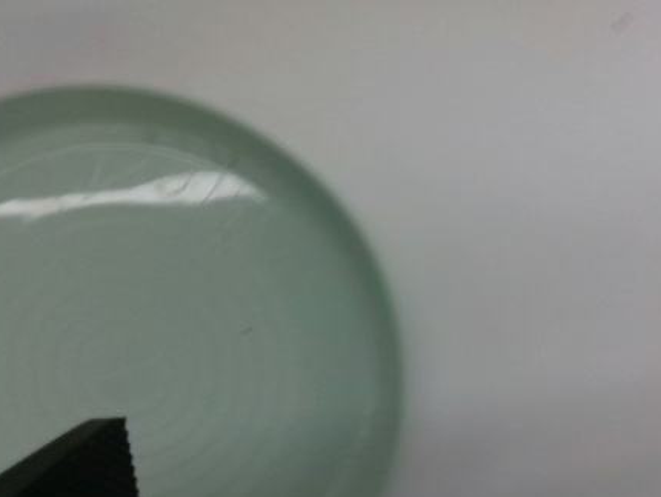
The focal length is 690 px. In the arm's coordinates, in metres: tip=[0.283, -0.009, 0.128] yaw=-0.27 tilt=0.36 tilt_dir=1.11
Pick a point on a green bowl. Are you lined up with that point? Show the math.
Green bowl: pixel (123, 308)
Going straight down, the gripper lands at: (396, 374)
Gap right in the image ≈ -0.087 m
Gap up in the image ≈ 0.021 m
Image right, in the arm's axes = (cos(yaw), sin(yaw)) = (cos(-0.27), sin(-0.27)) = (0.964, -0.267)
Image up, in the arm's axes = (-sin(yaw), cos(yaw)) = (0.267, 0.964)
Move = gap right * image right + gap up * image up = -0.087 * (0.964, -0.267) + 0.021 * (0.267, 0.964) = (-0.078, 0.043) m
Target = tip + move = (0.283, -0.009) + (-0.078, 0.043) = (0.205, 0.034) m
Length of the move = sqrt((-0.078)^2 + 0.043^2) = 0.089 m
Lined up (within 0.02 m)? 0.089 >= 0.02, so no
